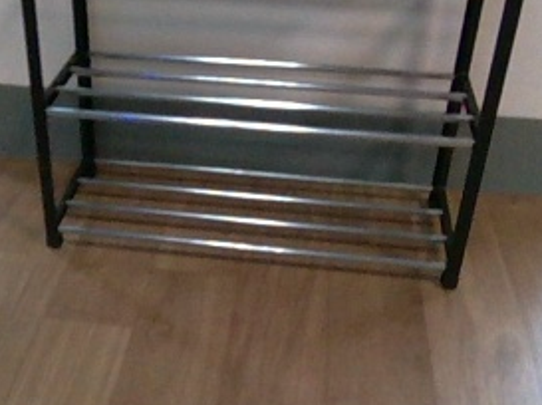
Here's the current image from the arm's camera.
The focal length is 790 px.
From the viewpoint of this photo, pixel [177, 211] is 1.06 m away.
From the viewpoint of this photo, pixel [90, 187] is 1.12 m away.
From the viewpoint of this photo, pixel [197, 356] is 0.84 m away.
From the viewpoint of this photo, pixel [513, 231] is 1.09 m away.
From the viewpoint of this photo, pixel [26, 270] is 0.94 m away.
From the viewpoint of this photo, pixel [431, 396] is 0.81 m away.
